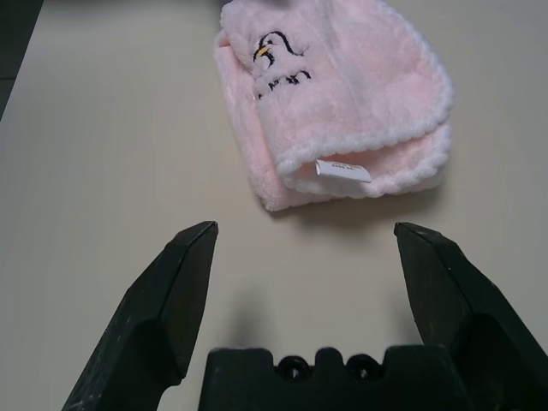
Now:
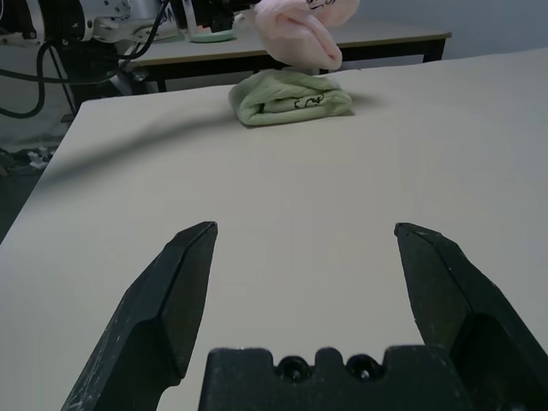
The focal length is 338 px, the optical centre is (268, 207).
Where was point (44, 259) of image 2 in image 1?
[81, 48]
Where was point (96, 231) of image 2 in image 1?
[128, 29]
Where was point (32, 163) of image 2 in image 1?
out of view
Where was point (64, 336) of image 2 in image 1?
[113, 112]
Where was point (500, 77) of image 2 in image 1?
out of view
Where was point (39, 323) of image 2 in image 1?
[89, 100]
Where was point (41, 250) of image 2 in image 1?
[76, 39]
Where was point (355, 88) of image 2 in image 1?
out of view
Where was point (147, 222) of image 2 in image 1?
[179, 27]
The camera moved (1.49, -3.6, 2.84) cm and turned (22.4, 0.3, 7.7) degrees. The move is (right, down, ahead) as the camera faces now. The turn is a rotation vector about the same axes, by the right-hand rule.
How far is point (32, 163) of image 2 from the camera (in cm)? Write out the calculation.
Same point in image 1: out of view, so can't triangulate
Depth ≈ 184.0 cm
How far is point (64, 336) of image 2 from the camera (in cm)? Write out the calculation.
Same point in image 1: (113, 112)
Lens distortion: small
Without the rotation = (113, 112) rotated by (-22.4, -0.3, -7.7) degrees = (112, 268)
Shift in y = 268 − 336 = -68 px
Pixels from centre = 268 − 207 = 61 px
Depth = (focal length × move down − pixels from centre × move ahead) / shift = (338 × (-3.6) − 61 × 2.84) / (-68) = (-1216.8 − 173.24) / (-68) = -1390.04 / (-68) = 20.4 cm
